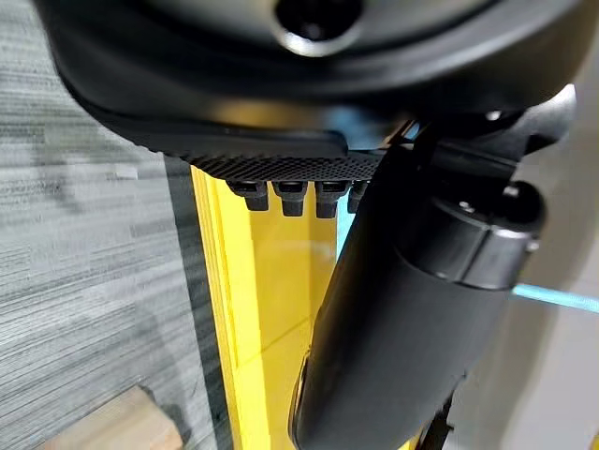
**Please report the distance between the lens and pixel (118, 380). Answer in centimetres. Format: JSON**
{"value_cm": 66.9}

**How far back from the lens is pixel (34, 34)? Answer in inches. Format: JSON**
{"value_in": 18.7}

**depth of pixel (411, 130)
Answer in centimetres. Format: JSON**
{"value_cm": 6.1}

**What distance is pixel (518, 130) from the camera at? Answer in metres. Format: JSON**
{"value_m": 0.055}

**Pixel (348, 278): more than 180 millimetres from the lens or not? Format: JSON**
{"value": false}

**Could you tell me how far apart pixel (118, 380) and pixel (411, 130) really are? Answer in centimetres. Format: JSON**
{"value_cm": 85.5}

